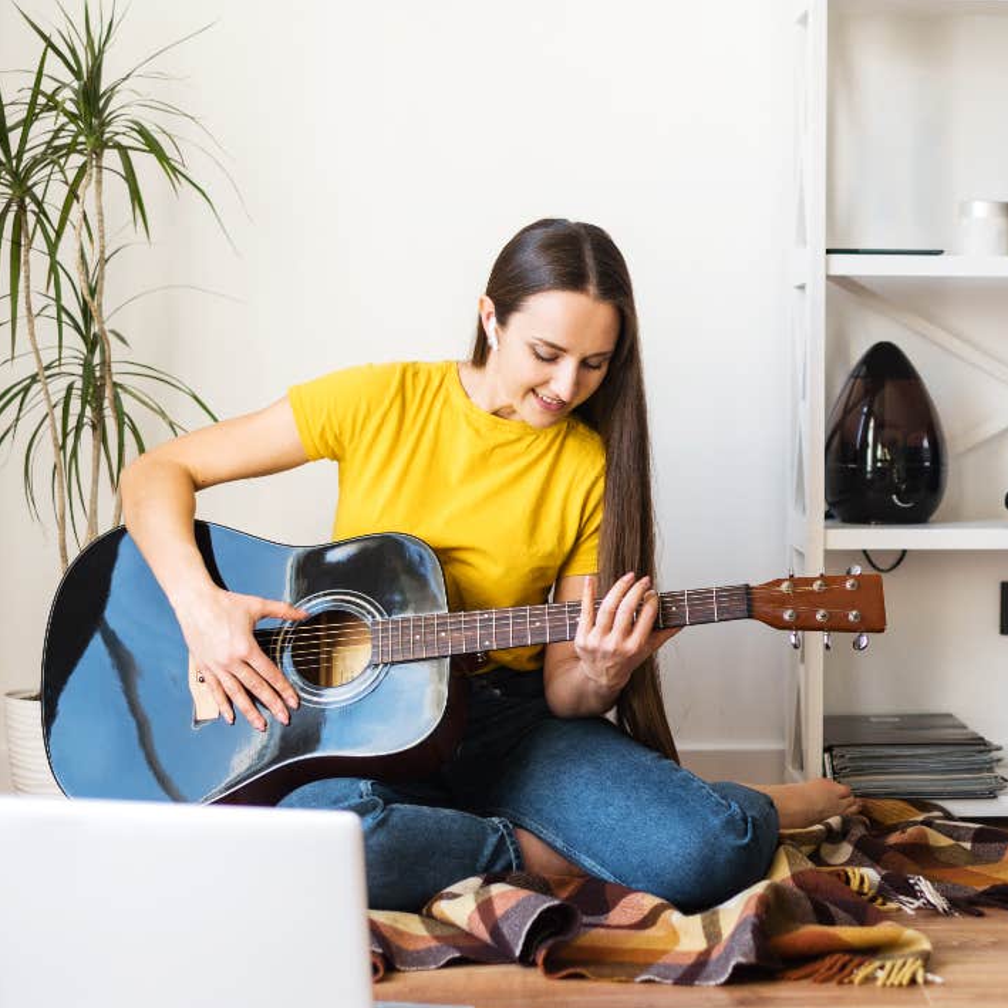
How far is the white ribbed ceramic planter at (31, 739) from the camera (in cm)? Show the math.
Endpoints: (13, 691), (37, 796)
Real size ≈ 15.7 cm
Apparent size = √((37 - 13)² + (796 - 691)²) = 108 px
Focal length ≈ 1540 px
Distance from the camera = focal length · real size / apparent size = 1540 · 15.7 / 108 = 223.9 cm
